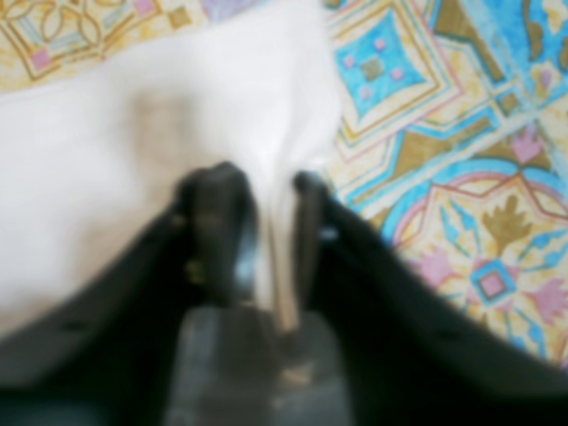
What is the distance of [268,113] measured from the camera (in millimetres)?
109

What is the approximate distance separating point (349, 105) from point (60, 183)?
108 millimetres

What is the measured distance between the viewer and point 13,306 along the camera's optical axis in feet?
0.348

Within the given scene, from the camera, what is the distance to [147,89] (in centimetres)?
11.0

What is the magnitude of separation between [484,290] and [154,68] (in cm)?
14.2

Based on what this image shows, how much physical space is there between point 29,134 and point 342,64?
4.56 inches

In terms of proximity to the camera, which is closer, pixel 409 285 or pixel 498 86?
pixel 409 285

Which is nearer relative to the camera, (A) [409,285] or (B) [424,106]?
(A) [409,285]

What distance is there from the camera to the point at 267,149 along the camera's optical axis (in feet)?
0.354

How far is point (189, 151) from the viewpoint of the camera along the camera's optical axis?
110 millimetres

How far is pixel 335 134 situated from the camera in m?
0.118

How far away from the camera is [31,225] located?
0.107 metres

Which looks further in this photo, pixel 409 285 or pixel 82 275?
pixel 82 275

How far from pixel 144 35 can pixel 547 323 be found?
0.597ft

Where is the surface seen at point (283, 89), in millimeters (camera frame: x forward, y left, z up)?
(109, 0, 42)

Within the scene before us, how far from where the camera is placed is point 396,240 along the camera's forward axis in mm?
122

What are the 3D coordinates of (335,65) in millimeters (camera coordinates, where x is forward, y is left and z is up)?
(122, -19, 54)

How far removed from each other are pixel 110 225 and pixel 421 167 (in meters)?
0.114

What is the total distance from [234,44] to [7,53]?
0.092 metres

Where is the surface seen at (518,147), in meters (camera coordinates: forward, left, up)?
(0.124, -0.085, 0.024)

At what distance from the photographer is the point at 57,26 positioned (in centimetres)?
11.9
